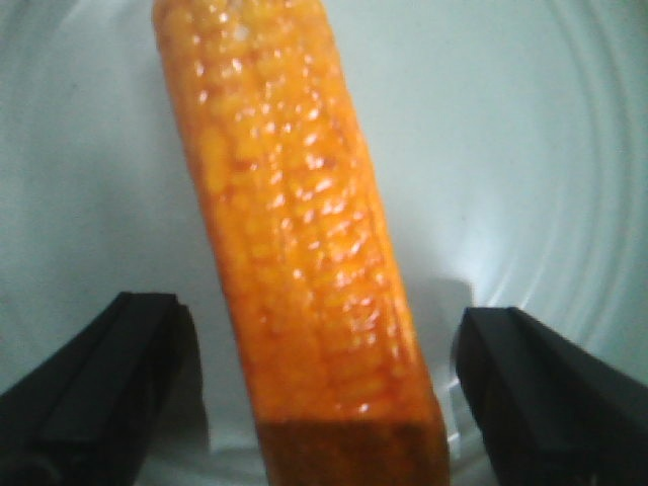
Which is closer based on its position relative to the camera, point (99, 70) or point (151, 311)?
point (151, 311)

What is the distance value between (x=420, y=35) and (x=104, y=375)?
10.9 cm

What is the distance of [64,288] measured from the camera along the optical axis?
119mm

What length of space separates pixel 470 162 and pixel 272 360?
7.8 centimetres

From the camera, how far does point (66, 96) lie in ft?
0.39

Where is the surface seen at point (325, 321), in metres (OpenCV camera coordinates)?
(0.000, 0.018, 0.089)

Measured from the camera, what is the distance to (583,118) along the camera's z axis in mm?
135

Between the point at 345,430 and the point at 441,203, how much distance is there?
6.8 centimetres

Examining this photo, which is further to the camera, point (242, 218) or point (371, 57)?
point (371, 57)

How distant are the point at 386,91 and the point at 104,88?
0.229ft

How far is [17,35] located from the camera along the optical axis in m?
0.11

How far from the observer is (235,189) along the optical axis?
89 millimetres

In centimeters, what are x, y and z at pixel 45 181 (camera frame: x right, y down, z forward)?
(-6.6, -0.9, 11.8)

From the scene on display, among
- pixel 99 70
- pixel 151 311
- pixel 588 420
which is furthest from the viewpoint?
pixel 99 70

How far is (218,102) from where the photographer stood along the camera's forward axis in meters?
0.09

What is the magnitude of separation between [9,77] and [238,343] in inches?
3.19

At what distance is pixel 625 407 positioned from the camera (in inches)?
2.80

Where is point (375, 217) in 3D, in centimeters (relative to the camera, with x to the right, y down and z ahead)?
(1.0, -0.1, 9.4)

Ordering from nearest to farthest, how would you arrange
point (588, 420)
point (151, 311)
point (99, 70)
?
point (588, 420) → point (151, 311) → point (99, 70)

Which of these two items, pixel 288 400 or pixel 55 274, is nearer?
pixel 288 400

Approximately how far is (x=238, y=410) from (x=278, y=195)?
65 mm

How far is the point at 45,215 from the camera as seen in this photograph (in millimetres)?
118

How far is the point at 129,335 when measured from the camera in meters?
0.09
